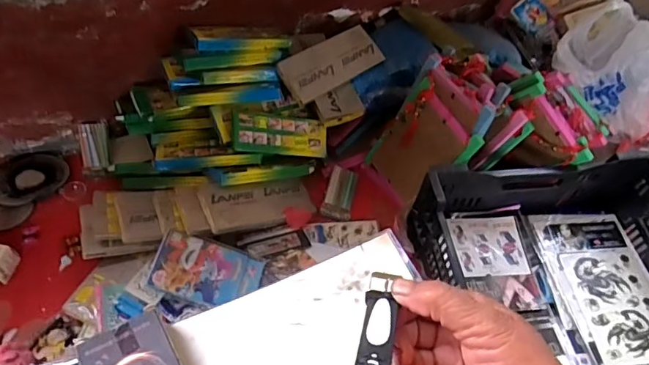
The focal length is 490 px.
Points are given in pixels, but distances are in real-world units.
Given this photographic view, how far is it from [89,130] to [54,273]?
0.923 ft

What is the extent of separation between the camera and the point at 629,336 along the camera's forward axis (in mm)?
770

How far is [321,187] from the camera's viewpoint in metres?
0.964

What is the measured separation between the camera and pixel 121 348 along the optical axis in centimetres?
32.8

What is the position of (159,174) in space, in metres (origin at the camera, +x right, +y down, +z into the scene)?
(-0.301, -0.015, 0.891)

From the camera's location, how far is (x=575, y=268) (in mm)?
844

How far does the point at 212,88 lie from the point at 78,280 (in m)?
0.397

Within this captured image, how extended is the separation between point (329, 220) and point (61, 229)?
481 millimetres

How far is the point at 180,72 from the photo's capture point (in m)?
0.863

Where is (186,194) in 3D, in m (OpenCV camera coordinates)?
(-0.232, 0.020, 0.823)

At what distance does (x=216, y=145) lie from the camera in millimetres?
882

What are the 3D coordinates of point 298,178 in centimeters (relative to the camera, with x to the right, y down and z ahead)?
(-5.0, -0.8, 94.7)

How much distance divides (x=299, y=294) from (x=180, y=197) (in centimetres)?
49.1

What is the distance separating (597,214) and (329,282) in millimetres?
744

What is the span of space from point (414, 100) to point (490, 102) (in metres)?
0.130

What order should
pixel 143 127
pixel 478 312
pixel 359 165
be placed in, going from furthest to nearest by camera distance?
pixel 359 165 > pixel 143 127 > pixel 478 312

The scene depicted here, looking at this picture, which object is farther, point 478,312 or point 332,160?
point 332,160

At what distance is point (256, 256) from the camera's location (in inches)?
33.28

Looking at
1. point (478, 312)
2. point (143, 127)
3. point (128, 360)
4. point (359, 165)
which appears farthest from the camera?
point (359, 165)

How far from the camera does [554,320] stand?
0.786 m

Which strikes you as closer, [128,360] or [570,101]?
[128,360]

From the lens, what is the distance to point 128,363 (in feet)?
1.059

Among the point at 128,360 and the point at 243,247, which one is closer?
the point at 128,360
